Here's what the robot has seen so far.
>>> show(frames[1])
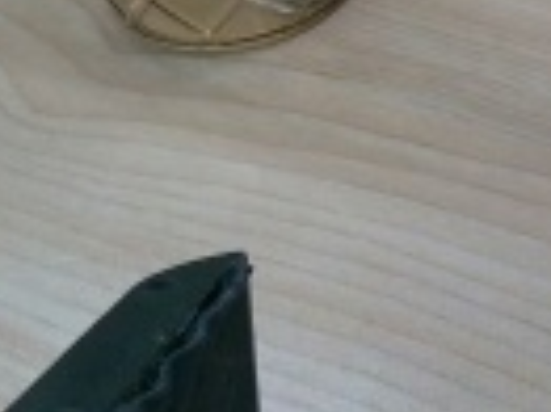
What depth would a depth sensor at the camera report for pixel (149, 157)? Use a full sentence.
From the lens, pixel (149, 157) is about 0.217 m away.
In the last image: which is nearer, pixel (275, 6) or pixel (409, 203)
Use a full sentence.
Of pixel (275, 6) and pixel (409, 203), the camera is closer to pixel (409, 203).
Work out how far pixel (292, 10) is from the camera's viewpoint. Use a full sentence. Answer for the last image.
Pixel (292, 10) has a depth from the camera of 0.230 m.
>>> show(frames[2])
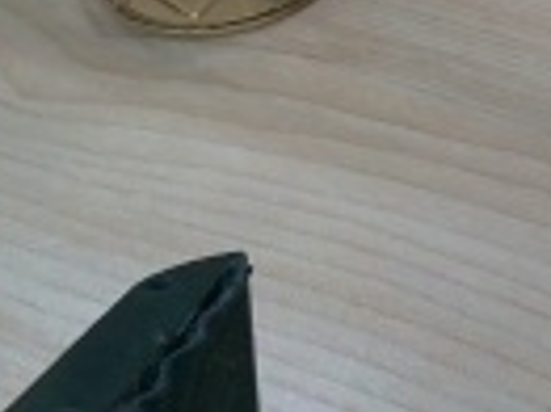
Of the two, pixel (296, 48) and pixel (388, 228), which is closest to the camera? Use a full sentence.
Comparing pixel (296, 48) with pixel (388, 228), the nearer to the camera is pixel (388, 228).
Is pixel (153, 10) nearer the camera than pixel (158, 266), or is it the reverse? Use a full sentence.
From the camera's viewpoint, the closer of pixel (153, 10) and pixel (158, 266) is pixel (158, 266).
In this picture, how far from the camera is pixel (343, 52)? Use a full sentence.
The distance from the camera to pixel (343, 52) is 0.221 m.
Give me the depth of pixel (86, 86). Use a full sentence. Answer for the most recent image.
From the lens, pixel (86, 86) is about 0.233 m away.
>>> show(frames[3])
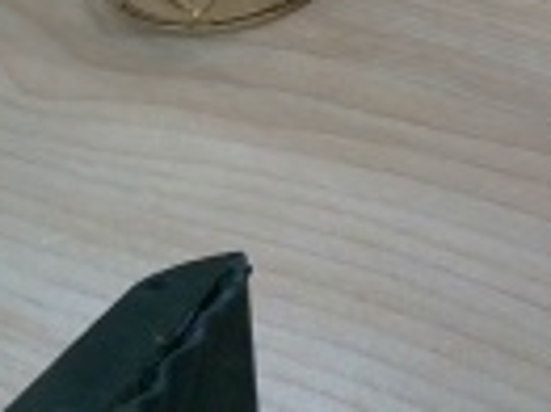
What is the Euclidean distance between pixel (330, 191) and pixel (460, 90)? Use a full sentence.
Going straight from pixel (330, 191) to pixel (460, 90) covers 0.039 m.
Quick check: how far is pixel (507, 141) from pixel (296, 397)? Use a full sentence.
The real-world distance between pixel (507, 141) and pixel (296, 397) is approximately 0.071 m.
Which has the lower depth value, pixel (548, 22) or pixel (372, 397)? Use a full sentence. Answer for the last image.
Out of pixel (548, 22) and pixel (372, 397), closest to the camera is pixel (372, 397).
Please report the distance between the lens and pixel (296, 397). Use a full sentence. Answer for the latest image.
Pixel (296, 397) is at a depth of 0.166 m.
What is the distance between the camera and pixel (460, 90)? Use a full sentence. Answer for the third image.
From where the picture was taken, pixel (460, 90) is about 0.203 m away.
